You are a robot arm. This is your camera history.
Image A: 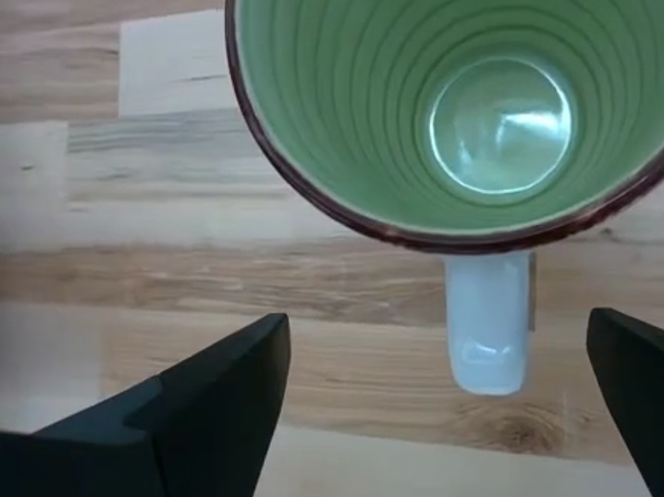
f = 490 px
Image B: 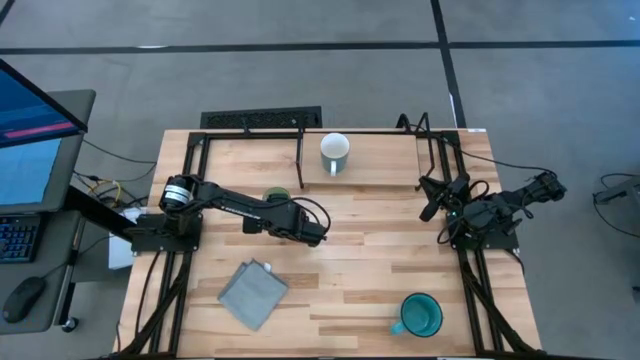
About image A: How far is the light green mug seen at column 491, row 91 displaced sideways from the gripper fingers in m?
Just about 0.024 m right.
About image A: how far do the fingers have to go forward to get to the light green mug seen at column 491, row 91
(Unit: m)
Approximately 0.080 m.
